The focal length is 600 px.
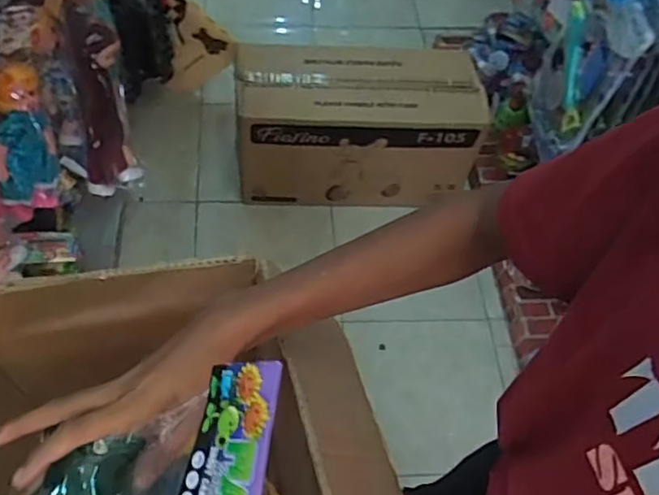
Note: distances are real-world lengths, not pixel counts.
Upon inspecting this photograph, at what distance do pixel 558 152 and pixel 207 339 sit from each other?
1112 millimetres

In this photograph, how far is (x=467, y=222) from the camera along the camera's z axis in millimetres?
477

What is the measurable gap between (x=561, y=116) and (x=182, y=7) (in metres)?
1.075

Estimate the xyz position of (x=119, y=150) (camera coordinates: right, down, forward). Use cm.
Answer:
(-51.6, -23.6, 144.2)

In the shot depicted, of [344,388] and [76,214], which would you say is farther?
[76,214]

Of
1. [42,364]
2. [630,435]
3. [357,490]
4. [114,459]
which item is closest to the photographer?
[630,435]

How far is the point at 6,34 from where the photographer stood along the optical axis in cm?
102.6

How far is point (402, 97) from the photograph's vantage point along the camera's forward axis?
157.1cm

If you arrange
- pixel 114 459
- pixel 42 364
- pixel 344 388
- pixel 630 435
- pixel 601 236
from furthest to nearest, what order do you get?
pixel 42 364 > pixel 344 388 > pixel 114 459 > pixel 601 236 > pixel 630 435

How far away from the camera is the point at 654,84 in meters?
1.163

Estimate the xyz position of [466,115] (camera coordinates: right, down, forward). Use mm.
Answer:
(343, -333, 1564)

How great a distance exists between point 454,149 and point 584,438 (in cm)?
139.9

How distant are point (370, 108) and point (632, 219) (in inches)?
50.88

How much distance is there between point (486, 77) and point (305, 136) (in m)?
0.639

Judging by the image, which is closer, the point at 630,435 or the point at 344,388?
the point at 630,435

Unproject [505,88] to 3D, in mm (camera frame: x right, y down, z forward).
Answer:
(509, -463, 1817)

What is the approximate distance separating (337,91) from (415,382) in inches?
31.01

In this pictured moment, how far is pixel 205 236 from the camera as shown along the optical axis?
5.936 ft

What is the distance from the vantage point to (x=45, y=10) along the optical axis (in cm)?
109.2

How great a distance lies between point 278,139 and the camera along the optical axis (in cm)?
158.0

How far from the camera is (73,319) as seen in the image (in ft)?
1.839

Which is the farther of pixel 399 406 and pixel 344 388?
pixel 399 406

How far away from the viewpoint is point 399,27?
2.279 m
